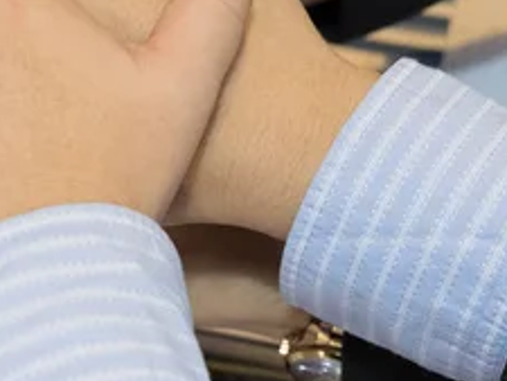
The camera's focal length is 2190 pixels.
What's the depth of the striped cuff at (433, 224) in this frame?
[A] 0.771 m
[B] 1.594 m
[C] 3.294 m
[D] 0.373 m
A
